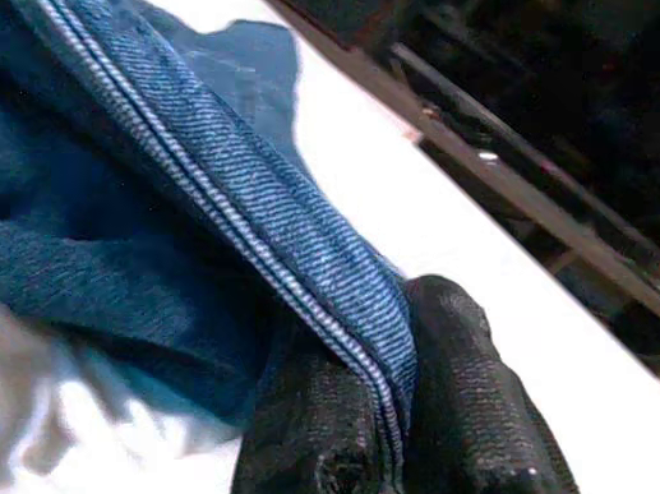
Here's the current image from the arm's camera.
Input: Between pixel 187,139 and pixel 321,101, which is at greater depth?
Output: Pixel 321,101.
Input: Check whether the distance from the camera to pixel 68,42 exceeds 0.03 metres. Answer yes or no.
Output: Yes.
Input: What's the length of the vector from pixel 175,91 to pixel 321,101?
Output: 0.424 metres.
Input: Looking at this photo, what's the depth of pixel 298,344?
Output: 0.068 metres.
